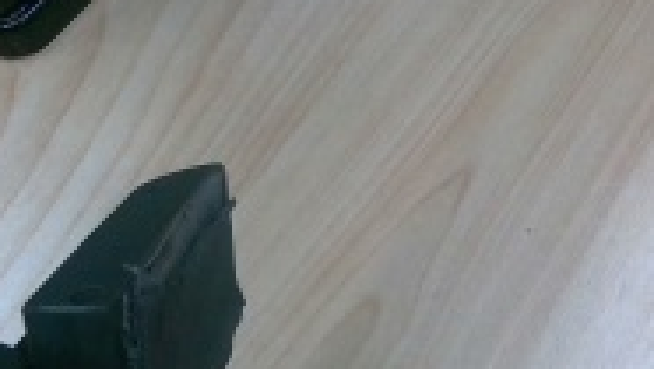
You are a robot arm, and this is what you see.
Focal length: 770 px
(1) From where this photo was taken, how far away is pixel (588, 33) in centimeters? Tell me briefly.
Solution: Pixel (588, 33) appears at a camera distance of 24.5 cm.
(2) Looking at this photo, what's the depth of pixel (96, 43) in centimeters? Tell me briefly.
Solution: The distance from the camera to pixel (96, 43) is 24.1 cm.
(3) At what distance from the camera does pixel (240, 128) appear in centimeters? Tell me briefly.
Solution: Pixel (240, 128) has a depth from the camera of 23.1 cm.
